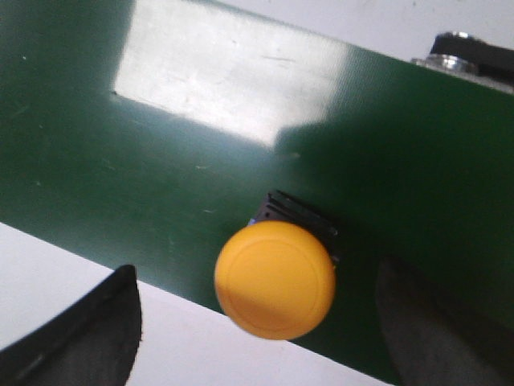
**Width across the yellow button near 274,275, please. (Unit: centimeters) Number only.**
3.9

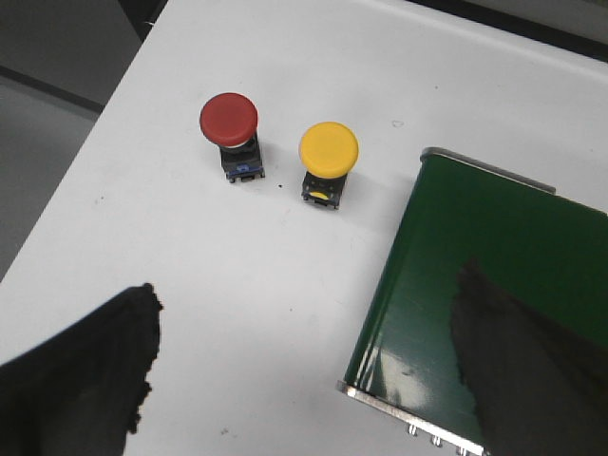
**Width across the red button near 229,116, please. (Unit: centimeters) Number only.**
3.8

